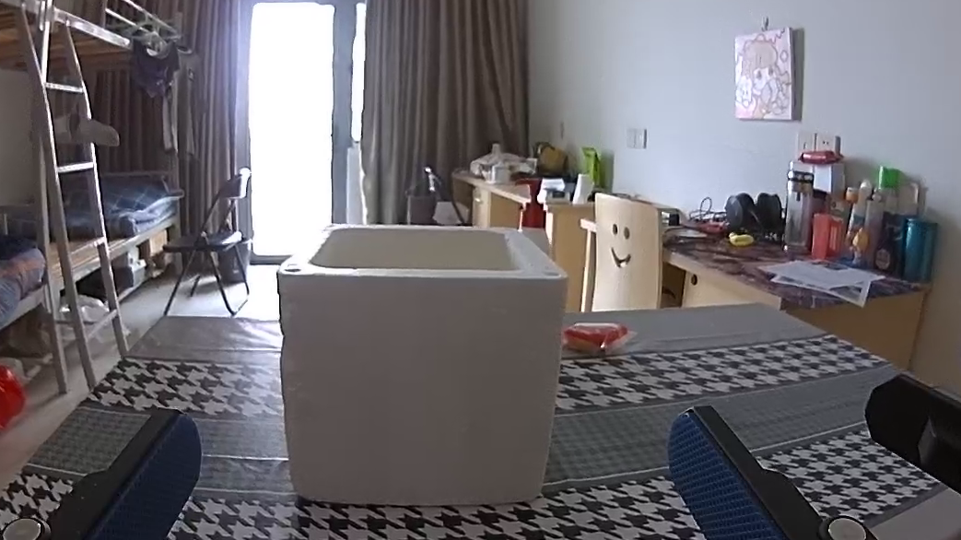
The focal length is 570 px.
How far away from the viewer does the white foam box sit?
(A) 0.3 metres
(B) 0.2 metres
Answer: (A)
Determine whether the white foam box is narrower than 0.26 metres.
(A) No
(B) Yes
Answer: (B)
